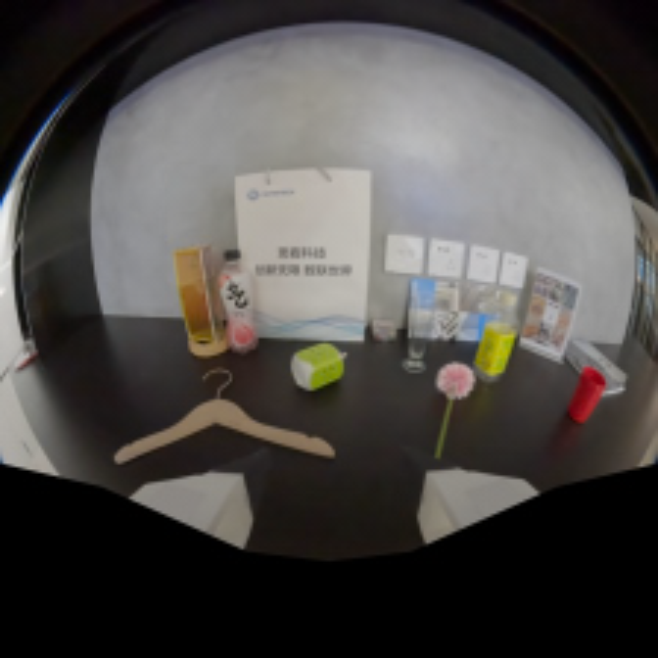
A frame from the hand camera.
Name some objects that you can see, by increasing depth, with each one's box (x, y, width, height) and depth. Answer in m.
1. wooden clothes hanger: [115, 370, 220, 94]; 0.339 m
2. pink flower: [438, 364, 38, 36]; 0.364 m
3. yellow-labeled bottle: [473, 291, 47, 91]; 0.377 m
4. green tissue pack: [291, 344, 56, 47]; 0.386 m
5. pink beverage bottle: [217, 250, 41, 102]; 0.446 m
6. white paper bag: [235, 170, 135, 171]; 0.452 m
7. clear drinking glass: [402, 297, 33, 76]; 0.541 m

